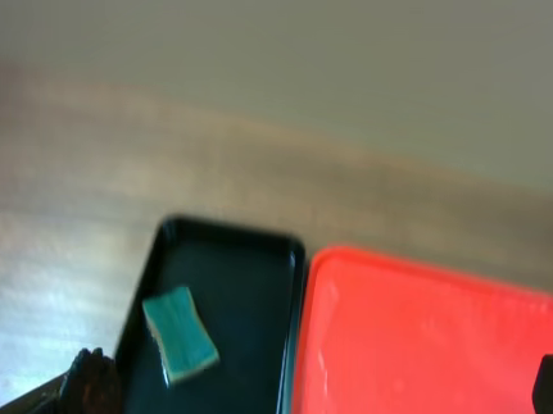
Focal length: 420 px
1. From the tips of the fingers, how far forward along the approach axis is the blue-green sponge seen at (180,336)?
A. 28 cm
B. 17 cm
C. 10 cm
A. 28 cm
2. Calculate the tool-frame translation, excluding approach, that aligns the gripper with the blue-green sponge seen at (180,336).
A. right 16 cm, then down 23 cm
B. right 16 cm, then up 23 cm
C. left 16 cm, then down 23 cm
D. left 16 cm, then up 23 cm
C. left 16 cm, then down 23 cm
